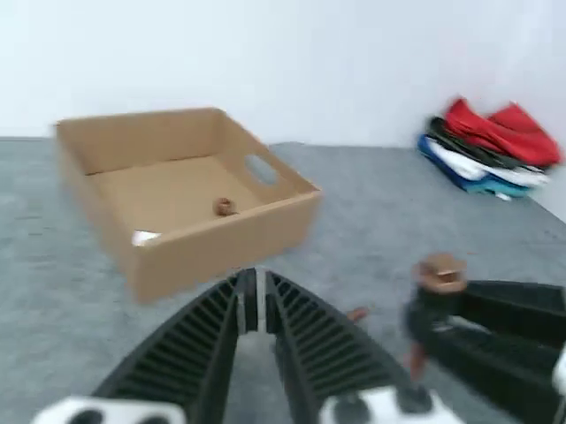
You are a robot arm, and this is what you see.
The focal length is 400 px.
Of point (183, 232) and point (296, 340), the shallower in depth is point (296, 340).
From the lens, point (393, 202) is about fifty-five centimetres away.
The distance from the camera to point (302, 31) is fifty-one centimetres.
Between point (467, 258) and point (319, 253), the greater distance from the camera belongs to point (467, 258).
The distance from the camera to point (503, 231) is fifty-seven centimetres.
